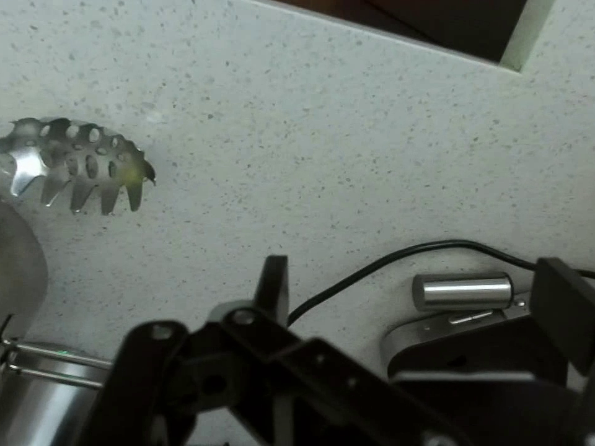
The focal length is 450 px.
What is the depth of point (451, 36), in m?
0.328
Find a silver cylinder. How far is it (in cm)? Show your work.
Location: (451, 292)
Edge pixels: (412, 293), (512, 290)
Size in the image = √((512 - 412)² + (293 - 290)²) = 100 px
Physical size ≈ 8.7 cm
Distance = focal length × physical size / size in the image = 450 × 8.7 / 100 = 39.1 cm
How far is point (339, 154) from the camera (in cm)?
33.5
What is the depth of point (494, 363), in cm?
42.3
